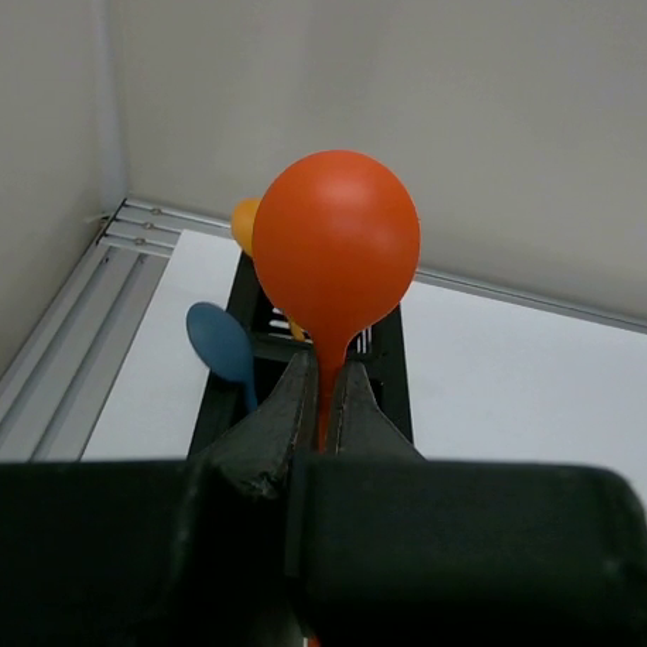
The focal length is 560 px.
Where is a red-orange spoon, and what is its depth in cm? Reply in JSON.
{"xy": [335, 229], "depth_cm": 12.2}
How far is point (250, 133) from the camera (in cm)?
57.4
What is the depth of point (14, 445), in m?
0.374
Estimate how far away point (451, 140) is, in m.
0.570
